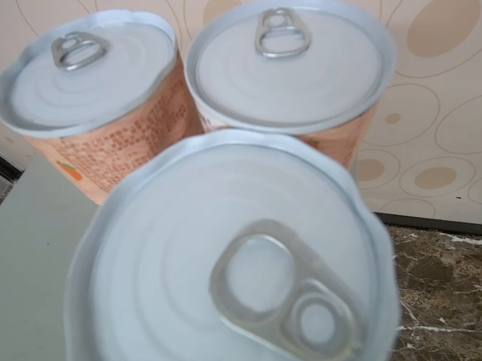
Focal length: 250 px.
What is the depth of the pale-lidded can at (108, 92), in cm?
9.3
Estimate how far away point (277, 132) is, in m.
0.07
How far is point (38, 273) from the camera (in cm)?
12.9
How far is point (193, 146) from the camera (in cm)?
7.5
